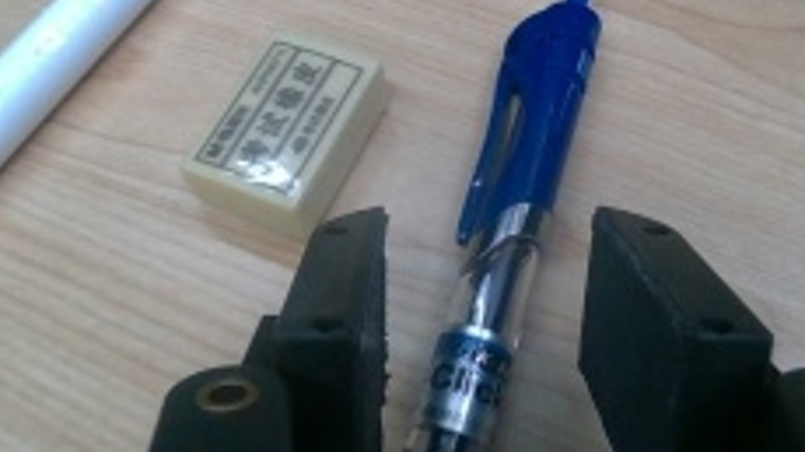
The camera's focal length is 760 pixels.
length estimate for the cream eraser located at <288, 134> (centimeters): 3
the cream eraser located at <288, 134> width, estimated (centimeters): 2
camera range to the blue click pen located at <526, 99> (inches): 5
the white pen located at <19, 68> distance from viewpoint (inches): 5
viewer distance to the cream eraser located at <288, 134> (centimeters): 12
